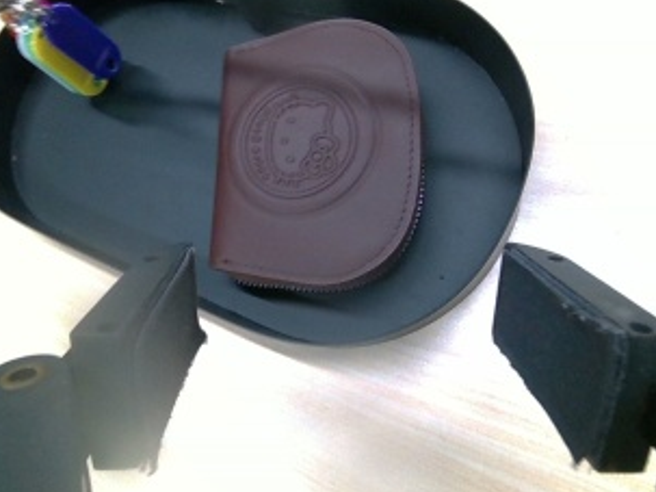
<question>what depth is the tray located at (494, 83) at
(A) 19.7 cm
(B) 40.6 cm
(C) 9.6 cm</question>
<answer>(A)</answer>
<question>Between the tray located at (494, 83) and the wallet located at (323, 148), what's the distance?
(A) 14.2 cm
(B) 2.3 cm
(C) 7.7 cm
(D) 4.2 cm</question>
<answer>(C)</answer>
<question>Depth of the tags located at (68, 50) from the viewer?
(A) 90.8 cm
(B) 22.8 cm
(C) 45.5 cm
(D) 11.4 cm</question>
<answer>(B)</answer>
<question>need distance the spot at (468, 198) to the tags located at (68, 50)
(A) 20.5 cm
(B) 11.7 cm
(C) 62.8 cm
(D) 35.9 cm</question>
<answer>(A)</answer>
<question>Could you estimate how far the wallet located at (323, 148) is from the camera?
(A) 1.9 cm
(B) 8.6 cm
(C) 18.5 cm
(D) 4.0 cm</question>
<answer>(C)</answer>
